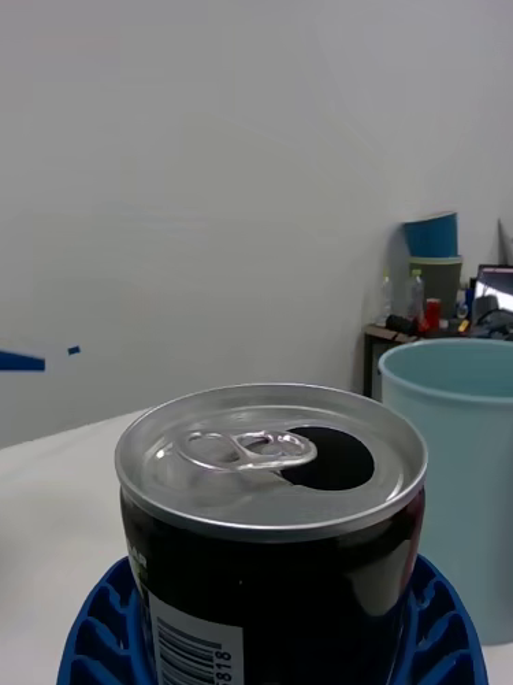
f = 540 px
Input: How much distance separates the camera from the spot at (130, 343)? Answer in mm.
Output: 1475 mm
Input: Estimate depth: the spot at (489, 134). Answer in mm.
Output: 2243 mm
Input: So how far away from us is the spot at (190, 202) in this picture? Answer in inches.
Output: 59.2 in
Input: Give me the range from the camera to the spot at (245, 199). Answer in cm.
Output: 160.5 cm
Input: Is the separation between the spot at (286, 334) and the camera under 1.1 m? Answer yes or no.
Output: no
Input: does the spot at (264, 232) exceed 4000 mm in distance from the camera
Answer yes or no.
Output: no
